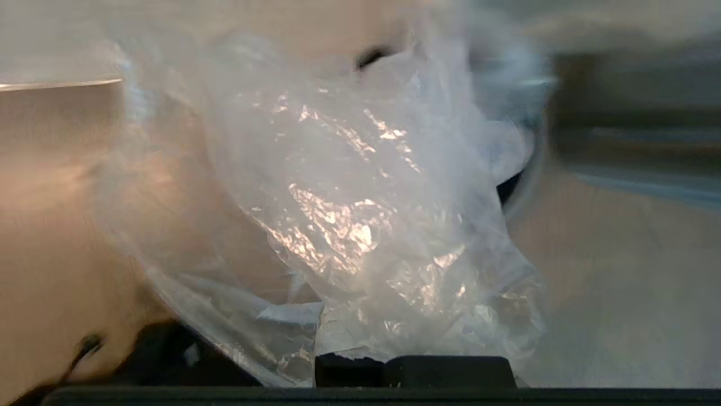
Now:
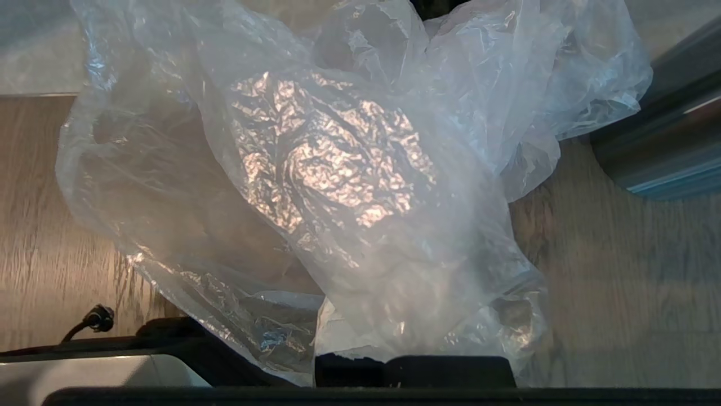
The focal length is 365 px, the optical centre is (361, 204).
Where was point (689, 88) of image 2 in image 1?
[648, 114]
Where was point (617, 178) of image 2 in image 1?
[571, 169]
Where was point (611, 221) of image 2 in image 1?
[560, 210]
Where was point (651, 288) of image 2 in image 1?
[585, 265]
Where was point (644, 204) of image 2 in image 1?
[592, 191]
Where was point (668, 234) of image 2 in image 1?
[608, 217]
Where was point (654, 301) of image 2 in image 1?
[585, 275]
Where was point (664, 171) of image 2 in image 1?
[613, 174]
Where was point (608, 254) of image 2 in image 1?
[553, 240]
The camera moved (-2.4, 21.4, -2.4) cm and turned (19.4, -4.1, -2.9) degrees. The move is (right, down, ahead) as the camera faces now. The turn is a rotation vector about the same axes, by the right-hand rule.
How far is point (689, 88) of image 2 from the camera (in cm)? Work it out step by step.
Match in image 1: (648, 114)
Lens distortion: small
With the camera's turn undone = (648, 114) rotated by (-19.4, 4.1, 2.9) degrees = (688, 254)
Parallax in y = 254 - 88 = 166 px
Pixels from centre = 254 - 204 = 50 px
Depth = (focal length · move down - pixels from centre · move ahead) / parallax = (365 · 21.4 - 50 · (-2.4)) / 166 = (7811 - (-120)) / 166 = 7931 / 166 = 47.8 cm
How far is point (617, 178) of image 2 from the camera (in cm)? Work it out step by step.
Match in image 1: (571, 169)
Lens distortion: small
With the camera's turn undone = (571, 169) rotated by (-19.4, 4.1, 2.9) degrees = (613, 308)
Parallax in y = 308 - 178 = 130 px
Pixels from centre = 308 - 204 = 104 px
Depth = (focal length · move down - pixels from centre · move ahead) / parallax = (365 · 21.4 - 104 · (-2.4)) / 130 = (7811 - (-249.6)) / 130 = 8060.6 / 130 = 62.0 cm
